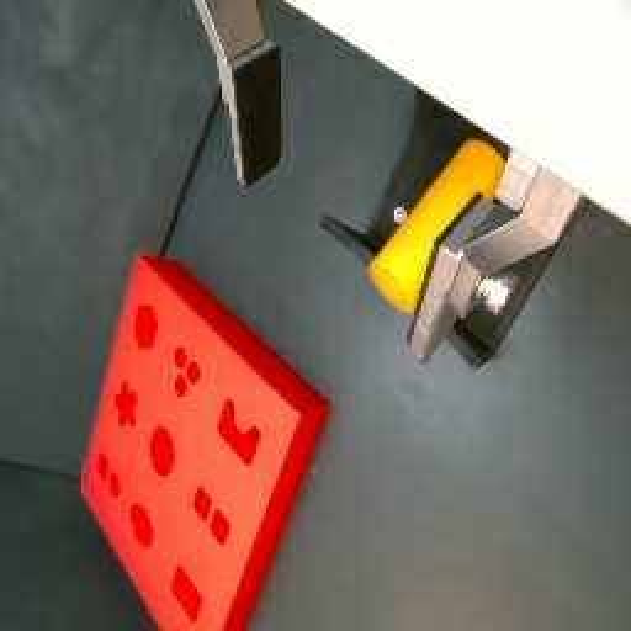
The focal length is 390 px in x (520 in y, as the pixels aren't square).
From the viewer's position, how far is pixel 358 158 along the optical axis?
0.328m

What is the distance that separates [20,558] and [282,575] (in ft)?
1.045

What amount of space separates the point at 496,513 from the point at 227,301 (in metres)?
0.278

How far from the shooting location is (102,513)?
429 mm

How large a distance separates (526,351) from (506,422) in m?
0.040

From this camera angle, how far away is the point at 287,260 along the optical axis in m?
0.364

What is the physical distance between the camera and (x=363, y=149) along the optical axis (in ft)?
1.068

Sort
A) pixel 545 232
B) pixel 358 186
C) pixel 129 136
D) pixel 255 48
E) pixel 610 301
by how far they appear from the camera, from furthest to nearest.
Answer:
1. pixel 129 136
2. pixel 358 186
3. pixel 610 301
4. pixel 255 48
5. pixel 545 232

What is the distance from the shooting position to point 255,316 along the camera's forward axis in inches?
15.07

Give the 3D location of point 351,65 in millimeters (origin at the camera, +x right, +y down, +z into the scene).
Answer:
(37, -164, 332)

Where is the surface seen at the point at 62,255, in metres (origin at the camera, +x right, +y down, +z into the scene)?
(-0.273, -0.053, 0.426)

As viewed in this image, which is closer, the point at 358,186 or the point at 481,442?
the point at 481,442

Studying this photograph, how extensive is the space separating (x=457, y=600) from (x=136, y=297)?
357 millimetres

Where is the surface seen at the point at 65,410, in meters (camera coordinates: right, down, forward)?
(-0.310, 0.088, 0.488)

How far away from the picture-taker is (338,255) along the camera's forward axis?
33.6 centimetres

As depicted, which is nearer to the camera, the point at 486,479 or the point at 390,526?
the point at 486,479

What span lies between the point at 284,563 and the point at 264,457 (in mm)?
102

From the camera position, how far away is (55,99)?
377 mm

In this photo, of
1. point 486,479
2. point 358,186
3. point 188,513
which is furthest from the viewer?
point 188,513

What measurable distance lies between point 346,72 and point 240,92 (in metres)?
0.229

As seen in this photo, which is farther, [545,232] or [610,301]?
[610,301]

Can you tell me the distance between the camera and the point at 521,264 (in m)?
0.258

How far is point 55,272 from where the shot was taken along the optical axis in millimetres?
431
